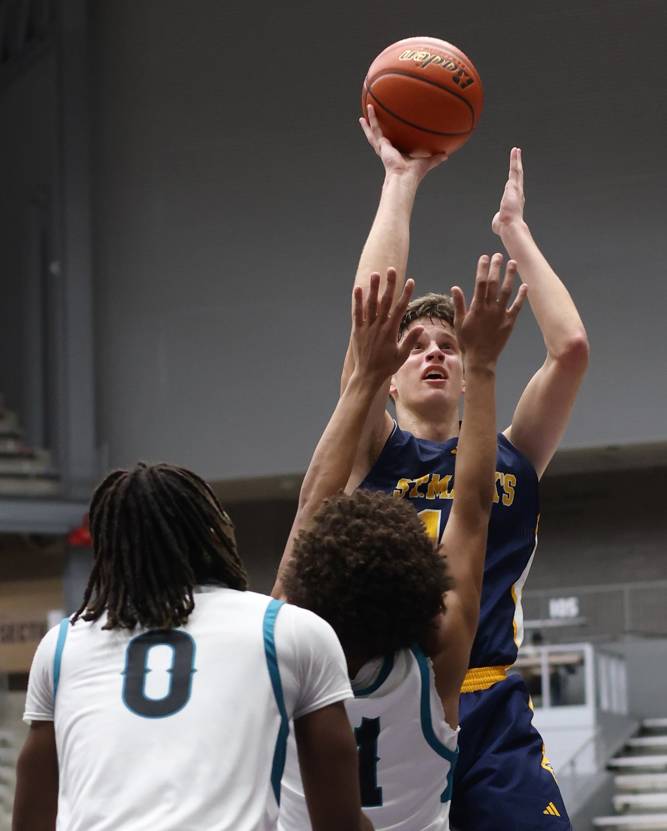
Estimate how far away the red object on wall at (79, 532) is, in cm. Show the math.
Edges: (87, 513), (87, 547)
Real size ~ 36.4 cm
Apparent size = 547 - 513 = 34 px
Focal length ~ 2160 px
Depth = focal length * real size / apparent size = 2160 * 36.4 / 34 = 2312.5 cm
